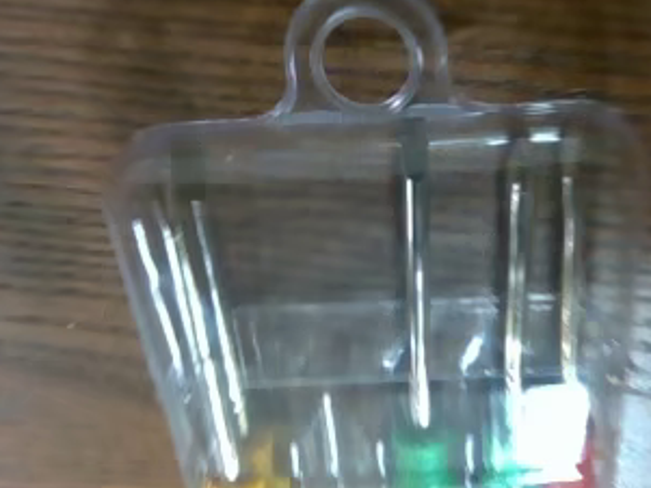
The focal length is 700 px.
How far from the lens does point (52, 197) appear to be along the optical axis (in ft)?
0.390

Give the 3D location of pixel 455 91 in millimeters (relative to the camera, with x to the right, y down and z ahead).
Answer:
(19, -22, 104)

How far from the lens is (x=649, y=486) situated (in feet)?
0.426

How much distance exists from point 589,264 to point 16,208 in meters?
0.093

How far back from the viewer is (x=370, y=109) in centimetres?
10.6

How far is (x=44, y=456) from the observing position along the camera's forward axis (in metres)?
0.142

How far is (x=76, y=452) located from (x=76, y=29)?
78 mm

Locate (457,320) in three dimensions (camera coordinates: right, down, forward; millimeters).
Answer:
(23, 13, 118)

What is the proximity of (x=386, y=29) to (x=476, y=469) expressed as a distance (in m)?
0.076

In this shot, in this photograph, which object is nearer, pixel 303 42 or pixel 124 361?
pixel 303 42

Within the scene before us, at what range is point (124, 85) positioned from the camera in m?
0.110

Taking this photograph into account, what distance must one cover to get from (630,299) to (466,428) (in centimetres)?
3.7

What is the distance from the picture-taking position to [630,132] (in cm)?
10.2

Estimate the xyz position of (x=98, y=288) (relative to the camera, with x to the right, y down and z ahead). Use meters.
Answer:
(-0.037, 0.008, 0.125)

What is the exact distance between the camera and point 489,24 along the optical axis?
9.9cm

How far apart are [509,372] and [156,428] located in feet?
0.219

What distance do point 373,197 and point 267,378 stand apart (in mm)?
39

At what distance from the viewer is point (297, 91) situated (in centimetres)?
10.7

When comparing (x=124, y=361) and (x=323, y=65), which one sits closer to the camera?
(x=323, y=65)

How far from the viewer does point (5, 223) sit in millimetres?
122
